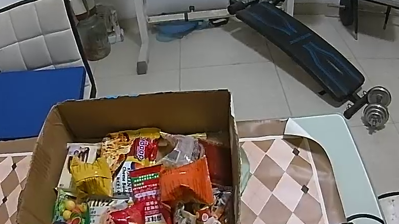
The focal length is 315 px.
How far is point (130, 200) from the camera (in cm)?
48.7
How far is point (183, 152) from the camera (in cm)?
50.7
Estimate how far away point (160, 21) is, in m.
2.145
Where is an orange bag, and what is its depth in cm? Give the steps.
Pixel: (187, 183)
Edges: (160, 188), (210, 180)
Size in pixels = sqrt((210 - 160)**2 + (188 - 180)**2) = 51 px
Physical size ~ 7.5 cm
Depth = focal length * physical size / size in pixels = 315 * 7.5 / 51 = 46.3 cm
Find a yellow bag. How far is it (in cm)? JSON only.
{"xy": [90, 175], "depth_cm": 47.1}
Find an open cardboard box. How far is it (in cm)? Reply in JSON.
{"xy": [37, 167], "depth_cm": 47.0}
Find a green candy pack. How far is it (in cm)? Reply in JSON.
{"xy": [70, 210], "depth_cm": 47.0}
